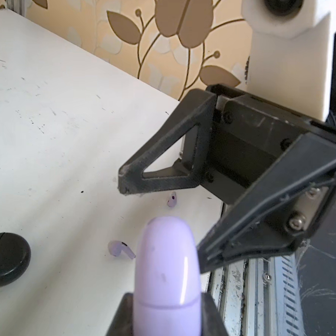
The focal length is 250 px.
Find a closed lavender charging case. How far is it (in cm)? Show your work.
Pixel: (167, 291)
Endpoints: (133, 299), (200, 299)
Apparent size = 200 - 133 = 67 px
Physical size ≈ 1.9 cm
Distance from the camera = focal length × physical size / apparent size = 250 × 1.9 / 67 = 7.1 cm
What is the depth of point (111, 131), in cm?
46.8
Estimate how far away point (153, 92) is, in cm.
64.7
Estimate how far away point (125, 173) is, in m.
0.13
